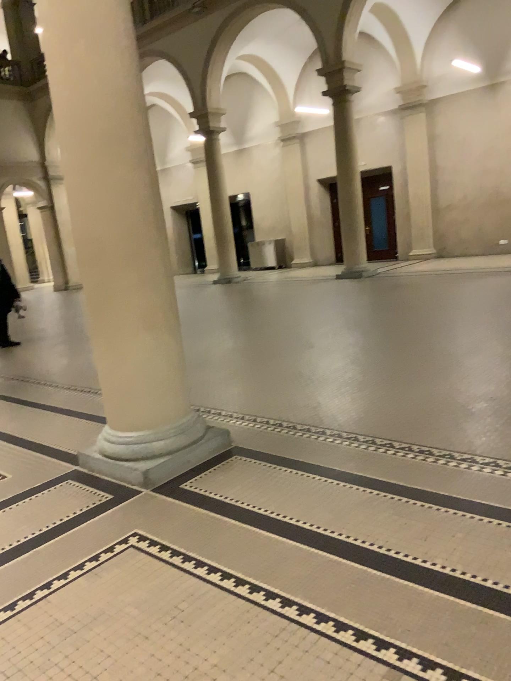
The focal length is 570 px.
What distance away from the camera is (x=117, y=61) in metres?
3.10

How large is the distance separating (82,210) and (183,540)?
188 centimetres

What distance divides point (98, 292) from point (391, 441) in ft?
6.55

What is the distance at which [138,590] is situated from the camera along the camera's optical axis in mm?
2301

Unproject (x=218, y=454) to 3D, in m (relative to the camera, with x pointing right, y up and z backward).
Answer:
(-0.23, -0.78, -3.64)

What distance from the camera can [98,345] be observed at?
133 inches

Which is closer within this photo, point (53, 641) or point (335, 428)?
point (53, 641)

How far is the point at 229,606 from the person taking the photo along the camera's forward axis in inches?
84.1

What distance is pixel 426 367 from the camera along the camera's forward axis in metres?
4.95

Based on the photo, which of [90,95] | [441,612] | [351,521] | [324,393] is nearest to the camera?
[441,612]

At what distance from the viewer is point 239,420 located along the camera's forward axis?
423 cm

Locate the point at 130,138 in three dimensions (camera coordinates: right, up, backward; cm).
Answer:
(-70, 110, -319)

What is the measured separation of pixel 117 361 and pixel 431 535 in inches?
77.3

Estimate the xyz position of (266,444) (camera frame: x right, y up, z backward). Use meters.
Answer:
(0.08, -0.74, -3.75)

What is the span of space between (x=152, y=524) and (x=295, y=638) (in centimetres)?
111

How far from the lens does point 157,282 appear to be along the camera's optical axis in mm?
3348

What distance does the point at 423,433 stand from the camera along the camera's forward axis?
3.60m

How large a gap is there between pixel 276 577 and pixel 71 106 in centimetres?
262

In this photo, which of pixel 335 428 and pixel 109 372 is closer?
pixel 109 372

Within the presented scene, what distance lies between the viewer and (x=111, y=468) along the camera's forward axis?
11.4ft

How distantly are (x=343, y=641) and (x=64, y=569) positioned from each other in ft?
4.27

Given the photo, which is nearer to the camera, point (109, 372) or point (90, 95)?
point (90, 95)

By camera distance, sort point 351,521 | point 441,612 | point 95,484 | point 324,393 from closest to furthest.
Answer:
point 441,612
point 351,521
point 95,484
point 324,393
